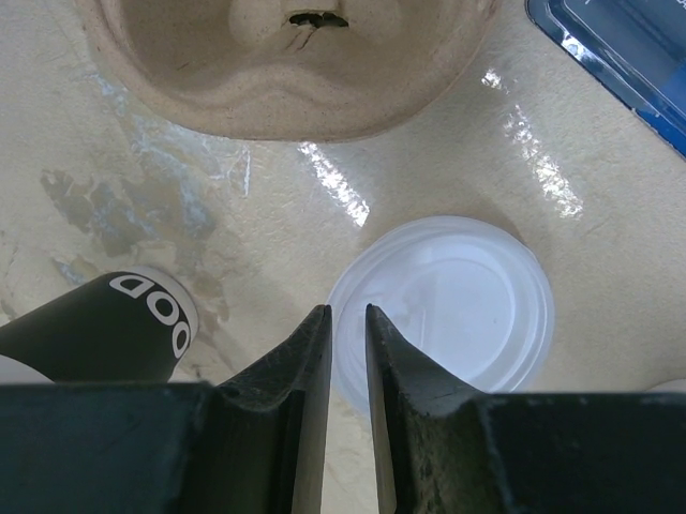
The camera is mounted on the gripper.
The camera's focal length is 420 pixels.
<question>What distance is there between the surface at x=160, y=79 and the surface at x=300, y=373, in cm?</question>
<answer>8.7</answer>
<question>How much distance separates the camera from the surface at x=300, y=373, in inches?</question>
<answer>3.4</answer>
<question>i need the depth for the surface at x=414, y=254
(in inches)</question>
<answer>7.0</answer>
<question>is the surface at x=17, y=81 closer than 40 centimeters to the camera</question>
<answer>yes</answer>
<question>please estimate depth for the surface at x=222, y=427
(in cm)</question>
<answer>3.6</answer>
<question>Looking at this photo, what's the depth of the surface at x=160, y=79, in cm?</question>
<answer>11.2</answer>
